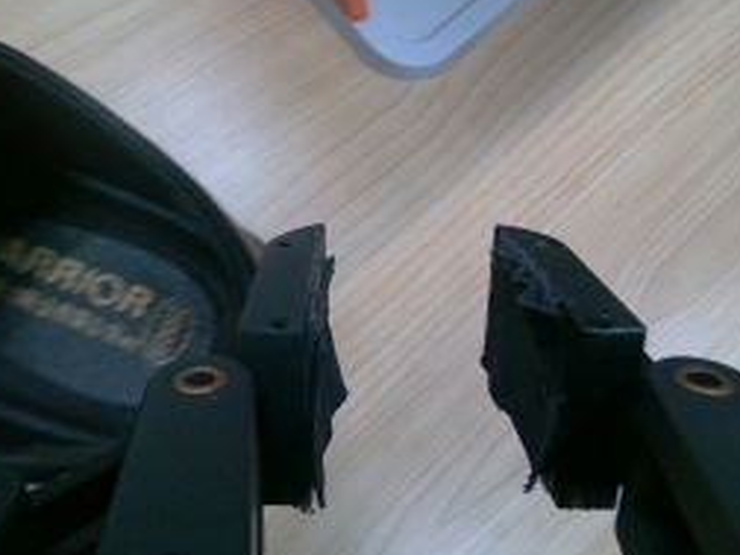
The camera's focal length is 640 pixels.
<question>Farther one, the surface at (700, 386) or the surface at (406, 530)?</question>
<answer>Probably the surface at (406, 530).</answer>
<question>How far into the scene is the surface at (550, 86), counting from the camera?</question>
<answer>Somewhere near 10.2 inches.</answer>
<question>Ranking the surface at (160, 10) and the surface at (582, 224) by distance from the camera, which comes out farther?</question>
<answer>The surface at (582, 224) is more distant.</answer>
<question>Which one is more distant from the lens: the surface at (726, 74) or the surface at (568, 453)?</question>
<answer>The surface at (726, 74), I'd say.</answer>
<question>How far apart are the surface at (582, 224) and the surface at (160, 10) in real space, point to point?</question>
<answer>It's about 7.0 inches.</answer>
<question>Give the 3D distance separating the surface at (700, 386) and the surface at (568, 453).</question>
<answer>They're about 0.7 inches apart.</answer>
<question>Using depth, how far is the surface at (726, 74) from the surface at (550, 86)?</question>
<answer>It comes to 3.4 inches.</answer>
